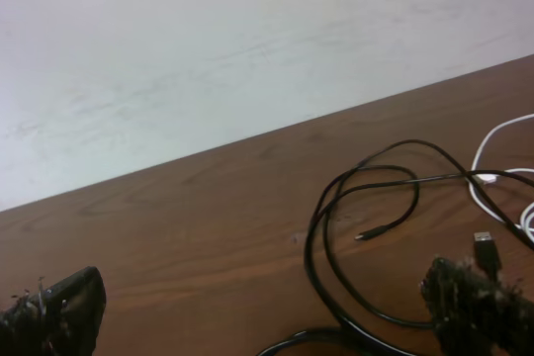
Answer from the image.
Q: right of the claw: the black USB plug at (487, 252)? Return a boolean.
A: true
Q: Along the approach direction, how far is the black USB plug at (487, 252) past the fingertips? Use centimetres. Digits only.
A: 14.5
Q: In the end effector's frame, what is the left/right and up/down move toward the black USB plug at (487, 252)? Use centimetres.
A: right by 19.2; down by 9.7
